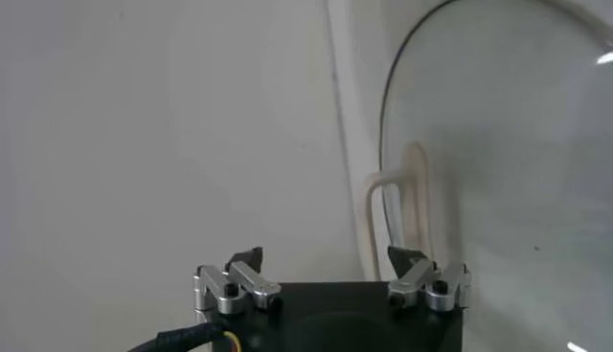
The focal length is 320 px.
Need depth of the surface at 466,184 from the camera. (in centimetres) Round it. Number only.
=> 20
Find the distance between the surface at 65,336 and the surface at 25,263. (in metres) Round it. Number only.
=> 0.15
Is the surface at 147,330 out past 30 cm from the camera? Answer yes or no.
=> Yes.
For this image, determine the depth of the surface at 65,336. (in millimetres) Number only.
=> 570
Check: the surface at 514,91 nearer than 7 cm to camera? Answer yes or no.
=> No.
